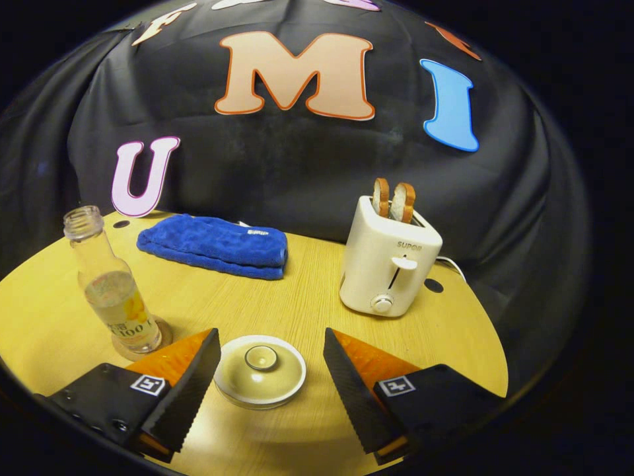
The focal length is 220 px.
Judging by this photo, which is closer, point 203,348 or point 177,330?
point 203,348

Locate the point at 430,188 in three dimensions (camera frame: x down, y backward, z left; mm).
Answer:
(-138, -463, -291)

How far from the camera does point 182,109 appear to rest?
1.309ft

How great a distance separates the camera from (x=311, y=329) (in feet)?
0.928

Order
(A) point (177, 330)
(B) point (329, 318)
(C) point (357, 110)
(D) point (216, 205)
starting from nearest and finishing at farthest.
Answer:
(A) point (177, 330), (B) point (329, 318), (C) point (357, 110), (D) point (216, 205)

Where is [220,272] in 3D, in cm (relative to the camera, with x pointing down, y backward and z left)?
(7.5, -36.7, 18.1)

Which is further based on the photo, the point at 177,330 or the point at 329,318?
the point at 329,318

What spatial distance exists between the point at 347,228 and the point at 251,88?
1.540 feet

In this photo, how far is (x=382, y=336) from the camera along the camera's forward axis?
11.22 inches

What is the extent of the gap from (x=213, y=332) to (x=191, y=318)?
0.576 feet

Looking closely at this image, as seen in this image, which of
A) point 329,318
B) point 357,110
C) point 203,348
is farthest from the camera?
point 357,110

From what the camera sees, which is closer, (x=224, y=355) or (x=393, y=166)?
(x=224, y=355)

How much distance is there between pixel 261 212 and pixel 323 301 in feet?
1.115

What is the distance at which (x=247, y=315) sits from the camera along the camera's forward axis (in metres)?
0.284

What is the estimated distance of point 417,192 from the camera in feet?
1.557

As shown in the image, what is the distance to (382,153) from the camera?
45.2 cm

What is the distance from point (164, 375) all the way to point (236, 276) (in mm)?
318

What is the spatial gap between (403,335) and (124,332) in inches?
15.11

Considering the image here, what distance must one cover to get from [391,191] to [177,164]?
60.5cm

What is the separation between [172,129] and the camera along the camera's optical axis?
434 mm

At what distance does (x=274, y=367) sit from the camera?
0.163 metres

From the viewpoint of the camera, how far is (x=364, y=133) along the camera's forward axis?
17.03 inches

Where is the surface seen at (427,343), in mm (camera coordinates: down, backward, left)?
(190, -275, -194)
